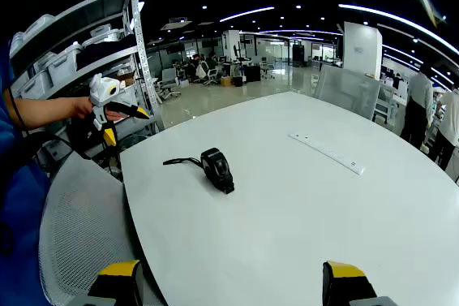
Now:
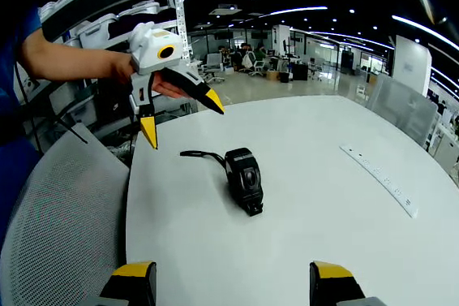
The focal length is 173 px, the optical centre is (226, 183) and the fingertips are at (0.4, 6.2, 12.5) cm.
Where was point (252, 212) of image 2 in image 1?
[227, 191]
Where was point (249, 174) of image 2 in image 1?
[220, 163]
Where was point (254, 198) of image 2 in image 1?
[226, 180]
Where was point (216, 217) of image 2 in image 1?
[203, 200]
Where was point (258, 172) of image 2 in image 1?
[226, 163]
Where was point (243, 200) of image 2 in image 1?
[219, 183]
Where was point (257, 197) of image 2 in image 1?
[229, 179]
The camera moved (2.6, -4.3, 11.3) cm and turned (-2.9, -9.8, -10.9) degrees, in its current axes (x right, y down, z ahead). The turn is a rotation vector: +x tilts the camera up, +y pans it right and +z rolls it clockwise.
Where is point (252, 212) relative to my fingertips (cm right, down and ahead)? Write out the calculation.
In image 1: (227, 191)
Lens distortion: small
With the camera's turn undone = (227, 191) rotated by (2.9, 9.8, 10.9) degrees = (256, 185)
Shift in y = 185 - 212 = -27 px
Pixels from centre = 185 - 183 = 2 px
Depth = (focal length * move down - pixels from centre * move ahead) / shift = (173 * (-4.3) - 2 * 11.3) / (-27) = (-743.9 - 22.6) / (-27) = -766.5 / (-27) = 28.4 cm
Right of the camera = (x - centre x) * depth / focal length = (252 - 226) * 28.4 / 173 = 4.3 cm
Down from the camera = (y - centre y) * depth / focal length = (212 - 183) * 28.4 / 173 = 4.8 cm
From the fingertips = (right, down, depth) - fingertips = (4.3, 4.8, 28.4) - (0.4, 6.2, 12.5) = (3.9, -1.4, 15.9) cm
Would the fingertips close on that exact spot? no
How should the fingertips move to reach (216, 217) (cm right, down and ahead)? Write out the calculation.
In image 1: (203, 200)
Lens distortion: small
With the camera's turn undone = (203, 200) rotated by (2.9, 9.8, 10.9) degrees = (231, 189)
Shift in y = 189 - 217 = -28 px
Pixels from centre = 189 - 183 = 6 px
Depth = (focal length * move down - pixels from centre * move ahead) / shift = (173 * (-4.3) - 6 * 11.3) / (-28) = (-743.9 - 67.8) / (-28) = -811.7 / (-28) = 29.0 cm
Right of the camera = (x - centre x) * depth / focal length = (216 - 226) * 29.0 / 173 = -1.7 cm
Down from the camera = (y - centre y) * depth / focal length = (217 - 183) * 29.0 / 173 = 5.7 cm
From the fingertips = (right, down, depth) - fingertips = (-1.7, 5.7, 29.0) - (0.4, 6.2, 12.5) = (-2.1, -0.5, 16.5) cm
Would the fingertips close on that exact spot? no
